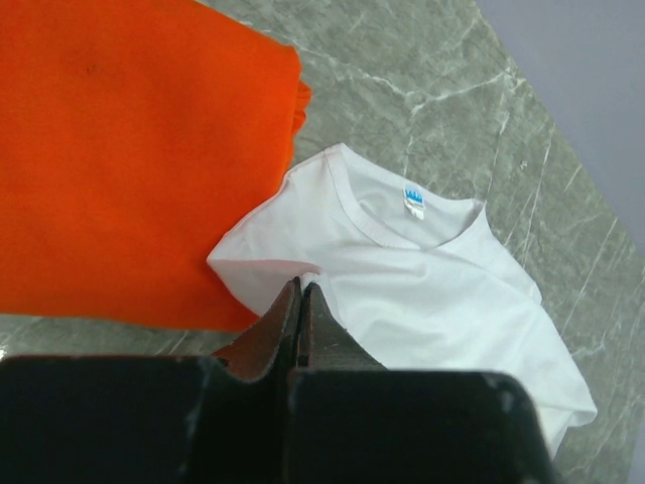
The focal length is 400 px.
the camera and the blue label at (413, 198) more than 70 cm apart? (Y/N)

N

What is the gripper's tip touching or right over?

the white garment

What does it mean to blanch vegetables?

boil briefly, then cool quickly

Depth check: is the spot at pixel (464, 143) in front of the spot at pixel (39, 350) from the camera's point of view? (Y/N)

N

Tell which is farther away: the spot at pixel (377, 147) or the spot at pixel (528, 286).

the spot at pixel (528, 286)

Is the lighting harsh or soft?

The lighting is fairly soft and even, without harsh shadows.

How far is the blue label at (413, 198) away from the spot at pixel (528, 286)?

19.4 cm

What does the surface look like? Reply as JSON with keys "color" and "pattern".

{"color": "grey-green", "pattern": "marble-like with pale veins"}

